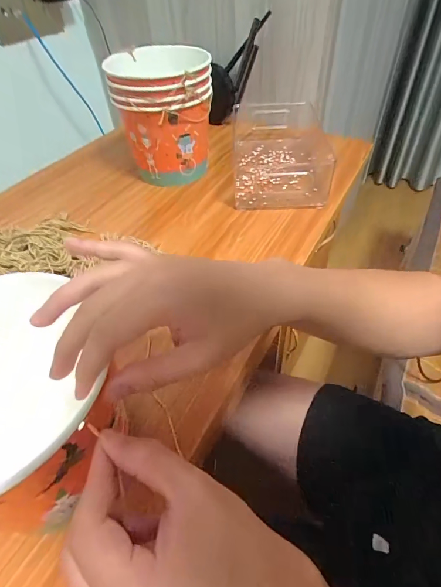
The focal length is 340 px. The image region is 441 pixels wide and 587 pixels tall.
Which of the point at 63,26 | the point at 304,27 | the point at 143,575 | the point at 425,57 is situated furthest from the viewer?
the point at 425,57

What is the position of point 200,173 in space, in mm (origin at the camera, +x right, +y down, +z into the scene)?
(-35, -213, 600)

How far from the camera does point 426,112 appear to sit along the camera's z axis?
1.525 meters

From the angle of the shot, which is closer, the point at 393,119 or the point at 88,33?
the point at 88,33

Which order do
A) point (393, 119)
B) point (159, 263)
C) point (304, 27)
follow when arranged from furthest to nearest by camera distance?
point (393, 119)
point (304, 27)
point (159, 263)

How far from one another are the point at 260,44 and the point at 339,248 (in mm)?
1085

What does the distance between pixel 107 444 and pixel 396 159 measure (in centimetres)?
191.9

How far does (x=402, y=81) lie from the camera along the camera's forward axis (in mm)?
1351

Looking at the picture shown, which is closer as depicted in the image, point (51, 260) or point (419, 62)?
point (51, 260)

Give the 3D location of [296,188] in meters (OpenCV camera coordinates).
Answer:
(0.128, -0.177, 0.568)

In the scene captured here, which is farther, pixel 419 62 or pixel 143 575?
pixel 419 62

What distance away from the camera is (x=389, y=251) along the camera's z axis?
1.605 meters

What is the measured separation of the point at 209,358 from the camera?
20.8 cm

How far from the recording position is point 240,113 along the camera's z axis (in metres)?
0.697

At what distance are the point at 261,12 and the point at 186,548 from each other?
0.993m

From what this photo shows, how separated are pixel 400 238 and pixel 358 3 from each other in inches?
43.35

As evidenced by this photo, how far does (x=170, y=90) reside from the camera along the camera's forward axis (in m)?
0.483

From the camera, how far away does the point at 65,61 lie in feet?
2.715

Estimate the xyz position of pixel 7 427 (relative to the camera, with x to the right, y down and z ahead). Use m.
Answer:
(-0.119, 0.075, 0.188)

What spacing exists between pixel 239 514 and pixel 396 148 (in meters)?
1.866

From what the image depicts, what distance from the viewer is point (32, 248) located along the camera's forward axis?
421 millimetres

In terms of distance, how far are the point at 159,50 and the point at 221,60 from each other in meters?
0.580

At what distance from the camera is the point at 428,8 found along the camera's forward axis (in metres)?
1.128
